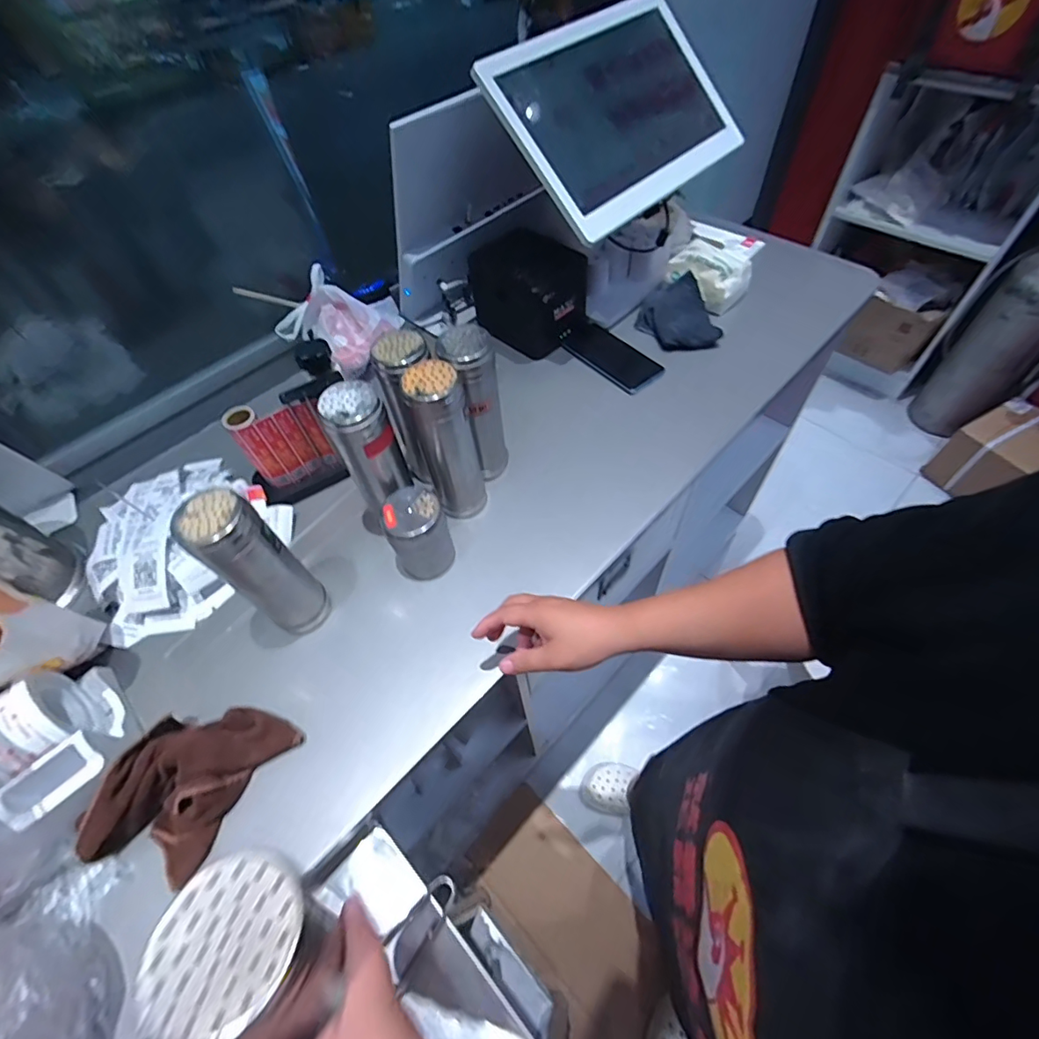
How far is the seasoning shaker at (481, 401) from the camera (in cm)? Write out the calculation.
Edges: (451, 325), (506, 469)
Real size ~ 18.9 cm
Size in pixels = sqrt((506 - 451)**2 + (469 - 325)**2) = 154 px
Focal length ~ 500 px
Distance from the camera = focal length * real size / size in pixels = 500 * 18.9 / 154 = 61.4 cm
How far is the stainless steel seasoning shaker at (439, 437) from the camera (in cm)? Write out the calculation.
Edges: (423, 359), (474, 516)
Real size ~ 19.4 cm
Size in pixels = sqrt((474 - 423)**2 + (516 - 359)**2) = 165 px
Distance from the camera = focal length * real size / size in pixels = 500 * 19.4 / 165 = 58.8 cm
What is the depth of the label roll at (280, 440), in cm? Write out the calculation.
Edges: (241, 405), (284, 488)
Real size ~ 12.1 cm
Size in pixels = sqrt((284 - 241)**2 + (488 - 405)**2) = 93 px
Distance from the camera = focal length * real size / size in pixels = 500 * 12.1 / 93 = 65.1 cm
